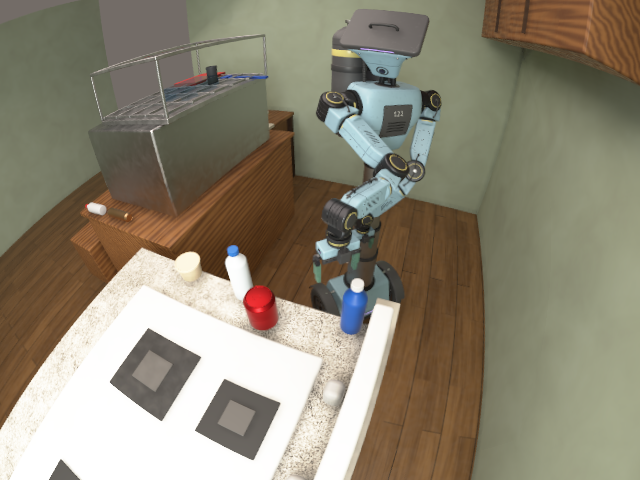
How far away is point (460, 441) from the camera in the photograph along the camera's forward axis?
1.31m

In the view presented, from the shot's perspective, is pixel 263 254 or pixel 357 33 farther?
pixel 263 254

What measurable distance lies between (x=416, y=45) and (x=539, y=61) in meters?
1.61

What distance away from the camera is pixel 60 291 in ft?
6.67

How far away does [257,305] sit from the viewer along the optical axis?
831 millimetres

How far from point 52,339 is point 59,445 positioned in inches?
73.84

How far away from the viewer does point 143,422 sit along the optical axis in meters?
0.62

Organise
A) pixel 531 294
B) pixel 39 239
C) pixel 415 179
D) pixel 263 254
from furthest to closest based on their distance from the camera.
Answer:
1. pixel 39 239
2. pixel 263 254
3. pixel 531 294
4. pixel 415 179

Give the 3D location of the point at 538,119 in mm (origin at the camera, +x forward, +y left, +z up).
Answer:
(1508, -1494, 824)

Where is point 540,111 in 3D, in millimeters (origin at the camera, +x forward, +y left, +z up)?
(1472, -1497, 872)

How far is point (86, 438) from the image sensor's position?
0.54 m

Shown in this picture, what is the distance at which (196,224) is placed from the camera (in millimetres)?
1455

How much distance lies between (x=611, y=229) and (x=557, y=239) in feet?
1.46

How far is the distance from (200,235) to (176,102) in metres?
0.74

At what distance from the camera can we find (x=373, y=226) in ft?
4.71

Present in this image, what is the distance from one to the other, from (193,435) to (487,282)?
228.3 centimetres

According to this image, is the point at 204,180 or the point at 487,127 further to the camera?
the point at 487,127

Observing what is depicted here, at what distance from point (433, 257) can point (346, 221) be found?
78.61 inches

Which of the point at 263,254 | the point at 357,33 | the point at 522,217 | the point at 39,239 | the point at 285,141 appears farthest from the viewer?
the point at 39,239

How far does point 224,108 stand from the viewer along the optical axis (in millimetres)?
1577

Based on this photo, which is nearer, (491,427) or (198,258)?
(198,258)

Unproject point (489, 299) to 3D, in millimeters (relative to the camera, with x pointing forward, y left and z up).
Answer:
(1973, -1301, -457)

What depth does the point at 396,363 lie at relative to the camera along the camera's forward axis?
173.5 centimetres
